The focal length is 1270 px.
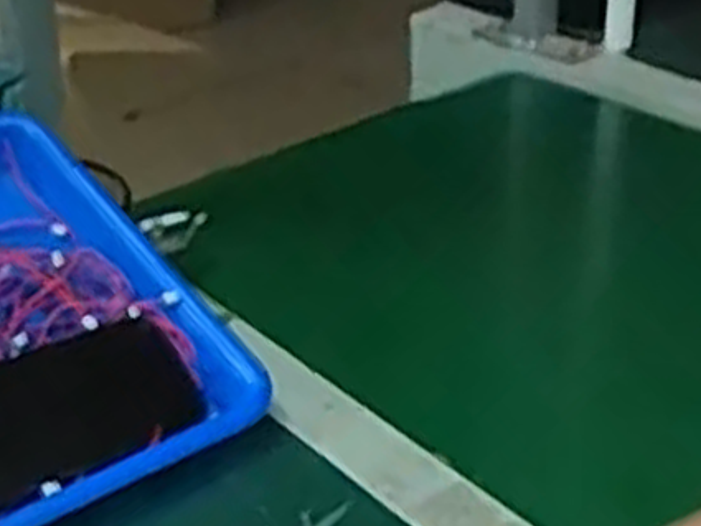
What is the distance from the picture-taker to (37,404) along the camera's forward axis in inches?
21.77

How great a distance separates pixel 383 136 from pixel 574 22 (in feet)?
0.707

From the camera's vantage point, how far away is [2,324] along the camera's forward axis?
0.607 meters

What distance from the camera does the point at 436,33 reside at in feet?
3.688

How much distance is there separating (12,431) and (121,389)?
55 millimetres

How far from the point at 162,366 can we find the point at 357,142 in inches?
13.18

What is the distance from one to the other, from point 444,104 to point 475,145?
0.044 m

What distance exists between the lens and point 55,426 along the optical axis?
0.548m

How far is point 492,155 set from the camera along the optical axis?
1.007 metres

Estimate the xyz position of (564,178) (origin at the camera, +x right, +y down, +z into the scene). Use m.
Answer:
(0.172, -0.068, 1.067)

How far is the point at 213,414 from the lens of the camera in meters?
0.585

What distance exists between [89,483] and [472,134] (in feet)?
1.741

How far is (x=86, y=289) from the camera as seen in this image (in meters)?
0.626

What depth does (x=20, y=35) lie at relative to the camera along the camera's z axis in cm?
76.0

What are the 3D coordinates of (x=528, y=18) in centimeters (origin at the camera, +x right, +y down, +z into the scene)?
(14.0, -19.4, 105.0)

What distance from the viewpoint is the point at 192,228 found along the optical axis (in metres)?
0.766

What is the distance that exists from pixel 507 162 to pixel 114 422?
0.533 metres

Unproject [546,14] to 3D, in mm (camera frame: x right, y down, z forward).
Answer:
(153, -197, 1045)
